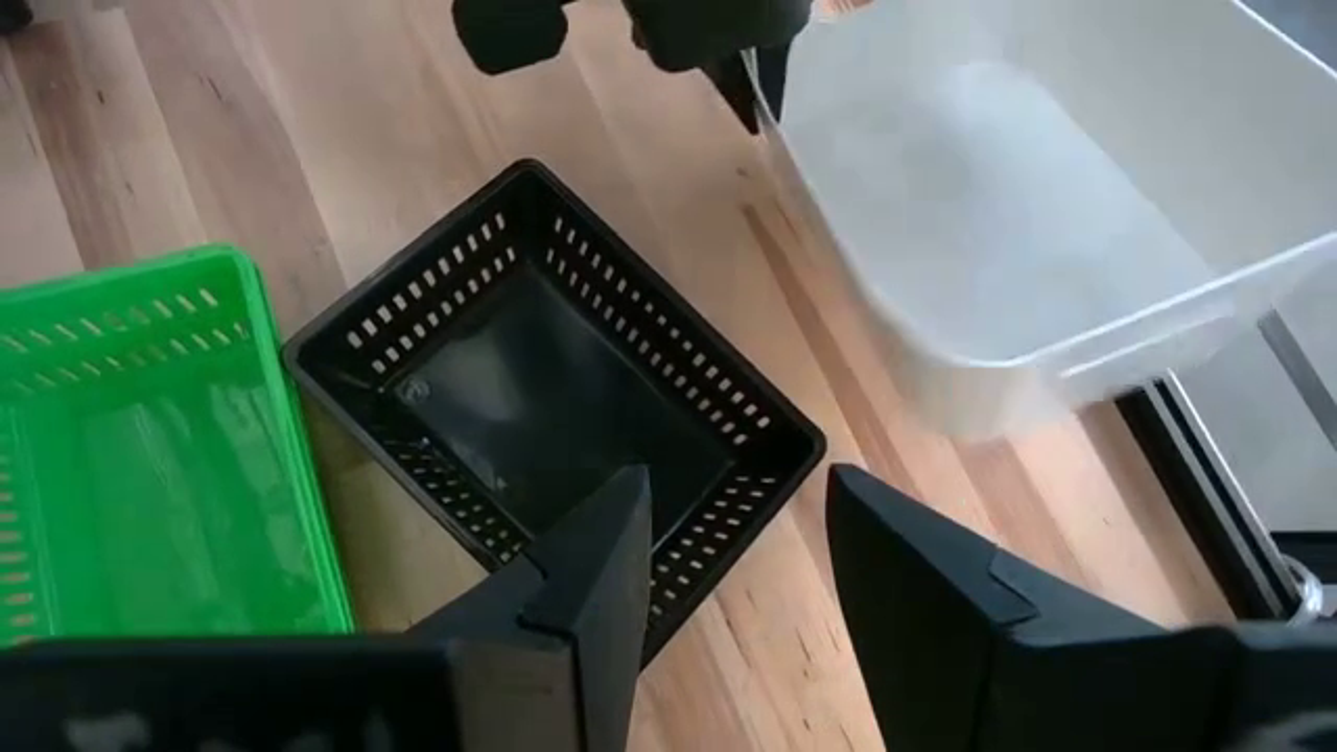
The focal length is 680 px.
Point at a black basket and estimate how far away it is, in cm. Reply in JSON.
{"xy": [556, 408], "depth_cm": 29.0}
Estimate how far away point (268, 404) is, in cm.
26.7
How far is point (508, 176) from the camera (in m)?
0.255
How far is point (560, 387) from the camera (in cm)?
29.3
